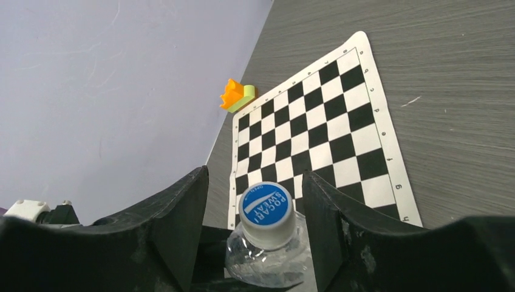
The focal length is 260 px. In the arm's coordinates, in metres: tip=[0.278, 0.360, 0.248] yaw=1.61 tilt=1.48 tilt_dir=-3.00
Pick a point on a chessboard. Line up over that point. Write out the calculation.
Chessboard: pixel (315, 127)
Where the gripper would land: (409, 239)
Gap right in the image: about -0.093 m
Gap up in the image: about 0.192 m
Image right, in the arm's axes = (cos(yaw), sin(yaw)) = (cos(1.61), sin(1.61)) = (-0.039, 0.999)
Image up, in the arm's axes = (-sin(yaw), cos(yaw)) = (-0.999, -0.039)
Move = gap right * image right + gap up * image up = -0.093 * (-0.039, 0.999) + 0.192 * (-0.999, -0.039) = (-0.188, -0.100) m
Goal = tip + move = (0.278, 0.360) + (-0.188, -0.100) = (0.090, 0.260) m
Length of the move = sqrt((-0.188)^2 + (-0.100)^2) = 0.213 m
Already lined up (within 0.02 m)? 0.213 >= 0.02, so no
